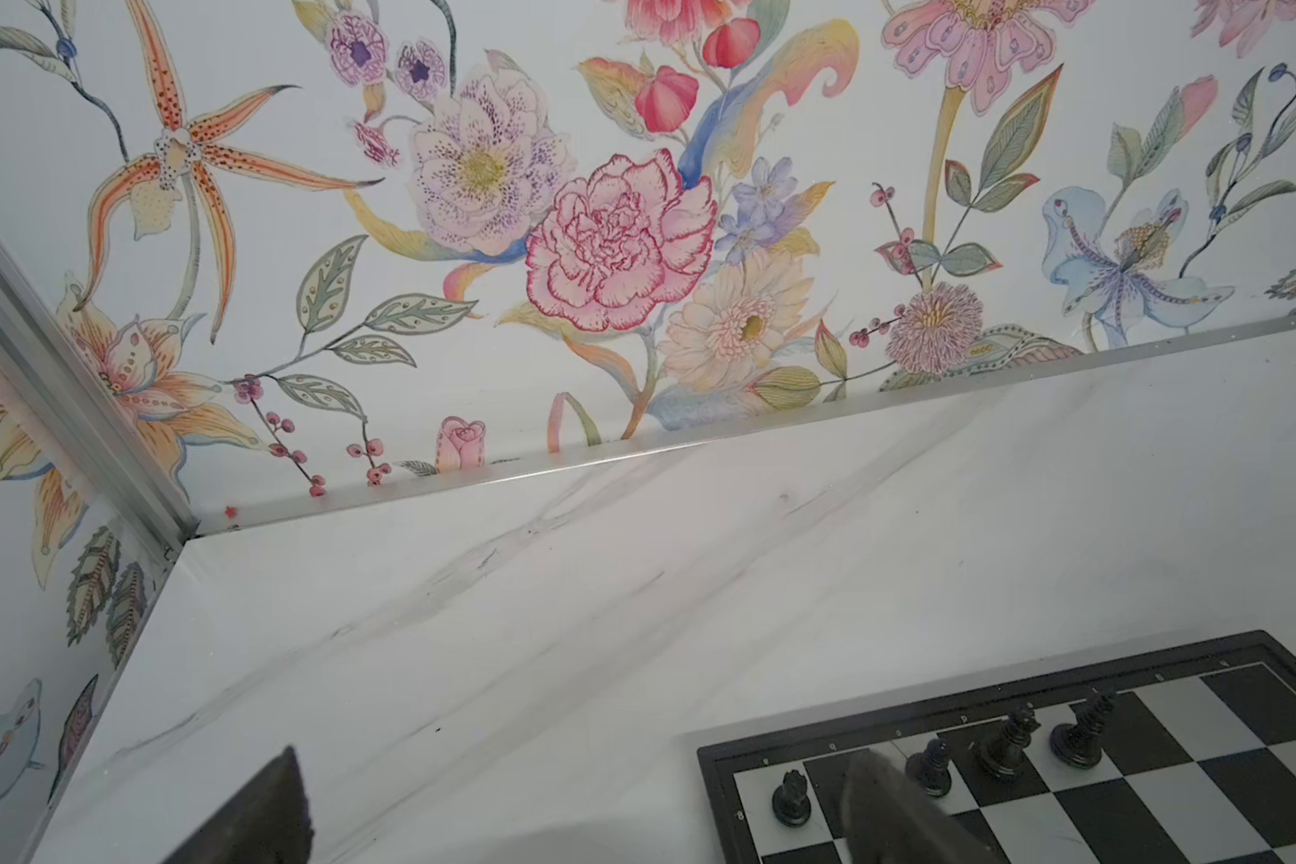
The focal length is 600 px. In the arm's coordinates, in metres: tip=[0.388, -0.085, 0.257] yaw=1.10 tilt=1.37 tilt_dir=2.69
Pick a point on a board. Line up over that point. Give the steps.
Board: pixel (1236, 854)
Spot straight below the gripper: below the picture
Gap right in the picture ~ 0.260 m
Gap up in the picture ~ 0.055 m
Picture right, in the arm's axes = (cos(yaw), sin(yaw)) = (cos(1.10), sin(1.10)) = (0.454, 0.891)
Picture up, in the arm's axes = (-sin(yaw), cos(yaw)) = (-0.891, 0.454)
Move = gap right * picture right + gap up * picture up = 0.260 * (0.454, 0.891) + 0.055 * (-0.891, 0.454) = (0.069, 0.257) m
New position = tip + move = (0.388, -0.085) + (0.069, 0.257) = (0.457, 0.172) m
Length of the move = sqrt(0.069**2 + 0.257**2) = 0.266 m
Lined up before moving (within 0.02 m)? 0.266 >= 0.02, so no
